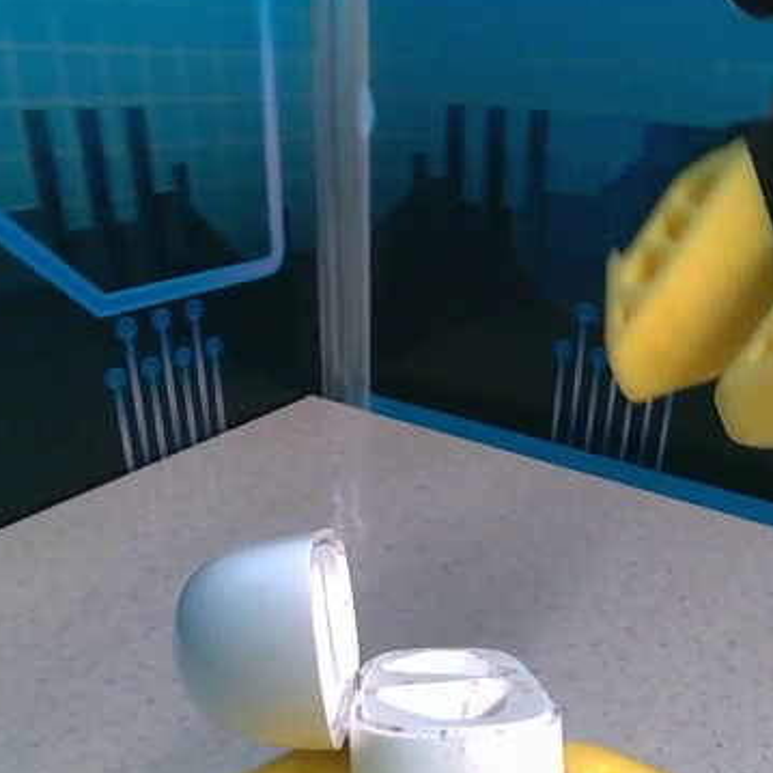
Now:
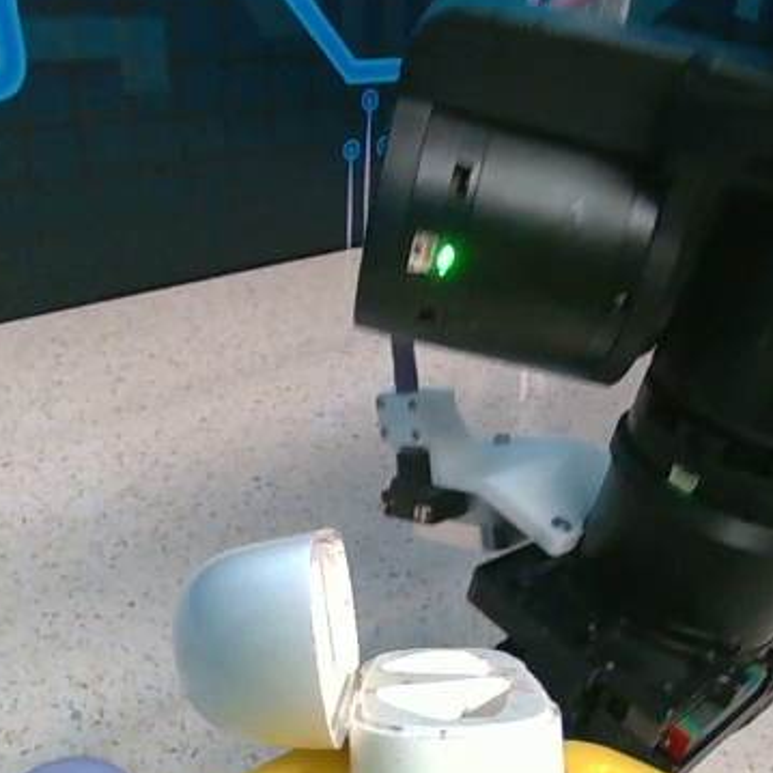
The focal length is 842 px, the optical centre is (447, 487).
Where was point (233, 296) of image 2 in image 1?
[6, 553]
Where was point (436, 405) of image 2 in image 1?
moved
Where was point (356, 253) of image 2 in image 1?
[140, 473]
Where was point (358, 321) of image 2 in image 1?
moved
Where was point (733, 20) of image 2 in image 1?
[462, 204]
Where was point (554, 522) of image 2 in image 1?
out of view
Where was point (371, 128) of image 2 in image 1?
[133, 353]
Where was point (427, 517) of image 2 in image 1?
out of view
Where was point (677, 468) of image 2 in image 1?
moved
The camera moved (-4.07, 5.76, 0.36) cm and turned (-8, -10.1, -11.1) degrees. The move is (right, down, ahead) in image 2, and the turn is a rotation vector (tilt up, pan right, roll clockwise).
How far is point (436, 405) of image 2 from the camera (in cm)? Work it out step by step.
Match in image 1: it moved, so can't triangulate
Depth ~ 25.5 cm
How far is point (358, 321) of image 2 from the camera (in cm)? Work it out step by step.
Match in image 1: it moved, so can't triangulate
Depth ~ 16.9 cm
